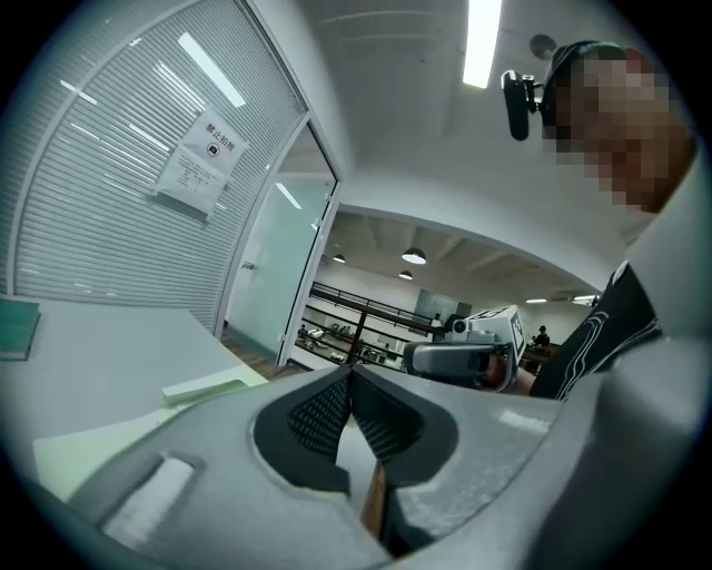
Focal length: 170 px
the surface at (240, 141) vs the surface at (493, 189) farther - The surface at (493, 189).
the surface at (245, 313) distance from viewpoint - 6.5 ft.
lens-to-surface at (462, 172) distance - 5.9 ft.
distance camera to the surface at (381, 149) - 6.8 ft.
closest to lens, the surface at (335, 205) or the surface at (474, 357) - The surface at (474, 357).
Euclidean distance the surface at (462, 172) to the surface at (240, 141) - 8.2 ft.
